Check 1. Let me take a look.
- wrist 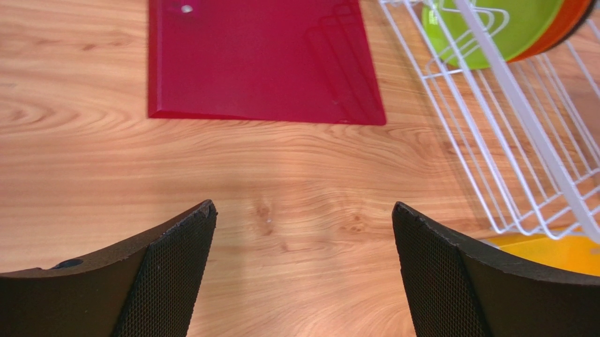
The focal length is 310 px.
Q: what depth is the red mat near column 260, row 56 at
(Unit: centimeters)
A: 31.2
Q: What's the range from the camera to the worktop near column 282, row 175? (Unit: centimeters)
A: 28.4
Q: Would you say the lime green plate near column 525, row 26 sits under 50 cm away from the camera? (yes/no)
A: Yes.
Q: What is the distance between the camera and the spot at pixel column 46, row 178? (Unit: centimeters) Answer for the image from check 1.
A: 21.9
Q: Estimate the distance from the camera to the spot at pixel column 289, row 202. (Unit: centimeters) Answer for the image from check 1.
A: 27.8
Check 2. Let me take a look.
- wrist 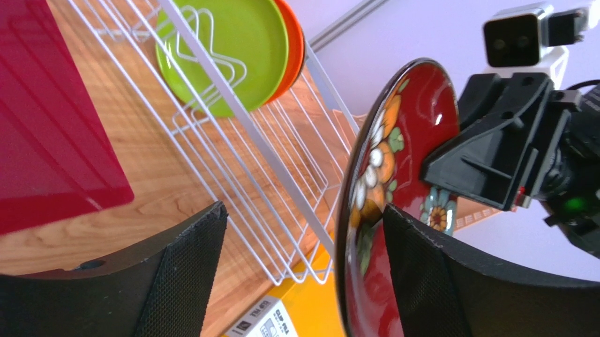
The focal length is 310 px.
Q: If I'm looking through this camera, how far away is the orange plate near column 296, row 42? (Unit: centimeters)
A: 37.5
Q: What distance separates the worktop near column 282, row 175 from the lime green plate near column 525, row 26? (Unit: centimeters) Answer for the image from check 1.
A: 30.9
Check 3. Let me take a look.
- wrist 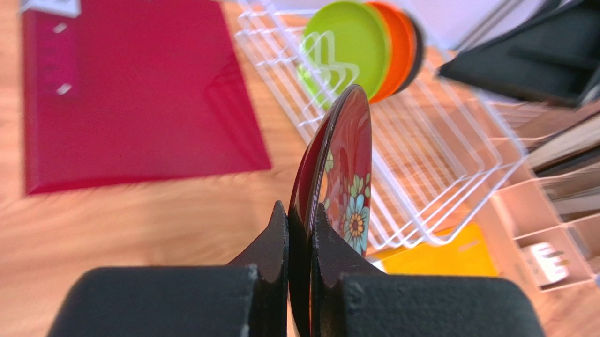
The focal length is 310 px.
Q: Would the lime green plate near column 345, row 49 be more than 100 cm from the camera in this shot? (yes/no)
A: No.
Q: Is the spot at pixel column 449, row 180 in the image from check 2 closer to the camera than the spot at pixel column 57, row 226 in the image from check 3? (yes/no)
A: Yes.
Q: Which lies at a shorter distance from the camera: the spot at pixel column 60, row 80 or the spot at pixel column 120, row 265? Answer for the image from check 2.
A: spot at pixel column 120, row 265
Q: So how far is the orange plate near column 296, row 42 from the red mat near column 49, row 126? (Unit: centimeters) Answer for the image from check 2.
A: 26.7
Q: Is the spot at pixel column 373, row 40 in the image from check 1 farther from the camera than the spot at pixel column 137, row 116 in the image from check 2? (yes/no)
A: Yes.
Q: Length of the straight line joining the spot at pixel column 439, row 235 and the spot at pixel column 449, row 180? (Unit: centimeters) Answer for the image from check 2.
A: 11.1
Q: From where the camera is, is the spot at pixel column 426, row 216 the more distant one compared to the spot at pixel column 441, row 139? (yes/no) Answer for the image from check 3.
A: No.
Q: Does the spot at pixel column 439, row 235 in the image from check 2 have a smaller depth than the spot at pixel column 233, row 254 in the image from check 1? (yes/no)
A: Yes.
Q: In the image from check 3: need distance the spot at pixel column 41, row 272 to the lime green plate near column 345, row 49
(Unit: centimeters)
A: 41.2
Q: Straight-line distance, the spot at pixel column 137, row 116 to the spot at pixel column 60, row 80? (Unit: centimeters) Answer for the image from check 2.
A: 6.6
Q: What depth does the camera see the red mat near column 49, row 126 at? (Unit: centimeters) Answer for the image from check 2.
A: 22.7
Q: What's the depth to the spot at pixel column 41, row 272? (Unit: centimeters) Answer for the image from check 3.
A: 24.7
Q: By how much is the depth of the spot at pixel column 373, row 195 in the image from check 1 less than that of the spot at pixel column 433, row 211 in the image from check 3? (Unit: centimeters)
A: 17.8
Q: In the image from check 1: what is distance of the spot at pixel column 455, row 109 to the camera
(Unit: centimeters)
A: 39.5
